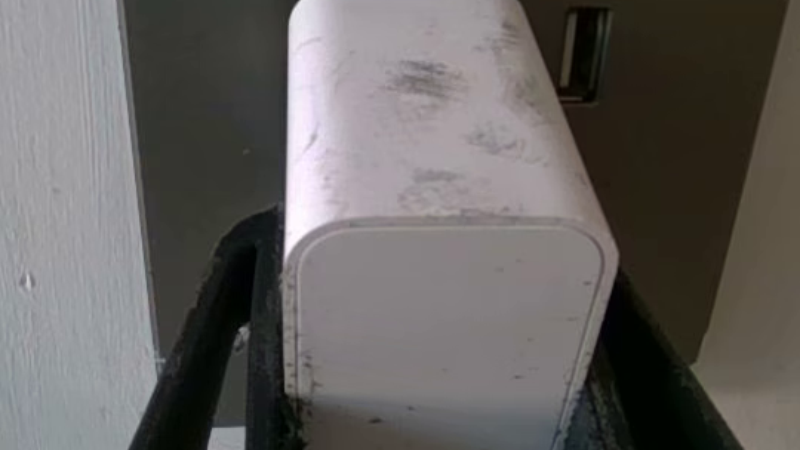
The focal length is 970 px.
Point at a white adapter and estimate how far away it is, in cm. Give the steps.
Location: (448, 276)
Edges: (283, 281), (612, 281)
Size in pixels = 612 - 283 = 329 px
Real size ≈ 3.1 cm
Depth = focal length * real size / size in pixels = 970 * 3.1 / 329 = 9.1 cm
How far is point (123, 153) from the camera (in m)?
0.143
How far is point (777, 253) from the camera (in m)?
0.153
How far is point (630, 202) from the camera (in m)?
0.141
